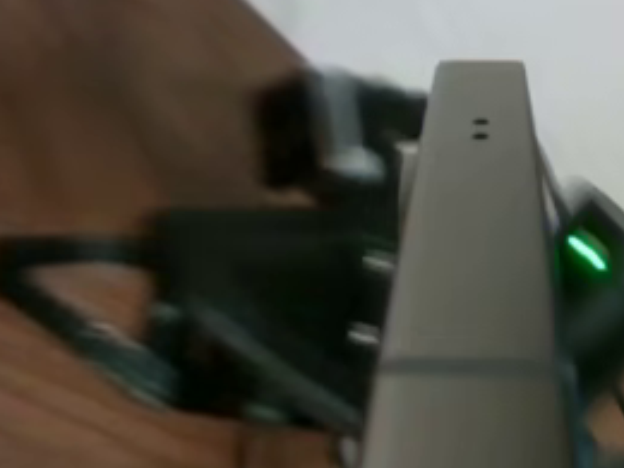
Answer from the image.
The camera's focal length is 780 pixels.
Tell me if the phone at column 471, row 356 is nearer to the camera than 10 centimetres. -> yes
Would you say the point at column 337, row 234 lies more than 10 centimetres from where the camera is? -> yes
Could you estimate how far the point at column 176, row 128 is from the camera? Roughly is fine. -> roughly 54 centimetres
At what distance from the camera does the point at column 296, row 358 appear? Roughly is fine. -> roughly 20 centimetres
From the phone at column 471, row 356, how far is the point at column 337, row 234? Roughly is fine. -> roughly 14 centimetres
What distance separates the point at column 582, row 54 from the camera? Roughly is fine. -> roughly 62 centimetres
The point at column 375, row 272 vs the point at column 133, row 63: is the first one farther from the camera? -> no
